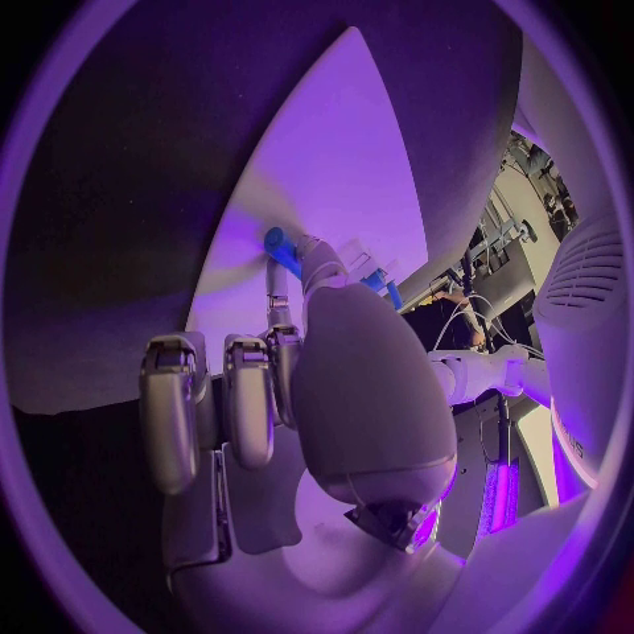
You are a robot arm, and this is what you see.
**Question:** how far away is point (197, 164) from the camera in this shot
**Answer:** 56 mm from the camera.

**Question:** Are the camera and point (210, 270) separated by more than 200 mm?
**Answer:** no

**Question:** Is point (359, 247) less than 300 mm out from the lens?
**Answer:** yes

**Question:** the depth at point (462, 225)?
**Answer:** It's 257 mm away.

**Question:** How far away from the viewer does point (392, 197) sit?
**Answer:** 123 mm or so.

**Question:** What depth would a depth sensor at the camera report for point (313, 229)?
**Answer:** Somewhere near 119 mm.

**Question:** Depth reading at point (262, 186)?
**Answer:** Maybe 77 mm.

